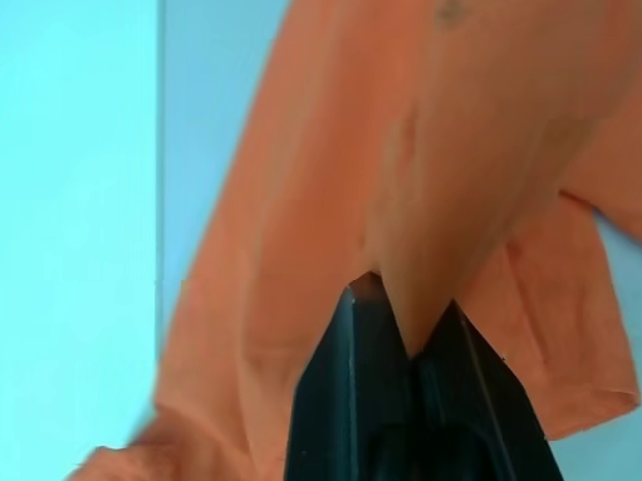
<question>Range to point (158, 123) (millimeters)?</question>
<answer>~245 mm</answer>
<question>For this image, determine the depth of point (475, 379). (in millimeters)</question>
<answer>~65 mm</answer>
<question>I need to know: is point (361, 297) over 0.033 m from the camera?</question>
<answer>yes</answer>
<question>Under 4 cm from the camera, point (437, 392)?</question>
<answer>no</answer>
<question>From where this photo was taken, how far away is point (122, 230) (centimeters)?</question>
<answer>~24.1 cm</answer>
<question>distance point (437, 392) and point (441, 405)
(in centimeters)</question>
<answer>~0.2 cm</answer>
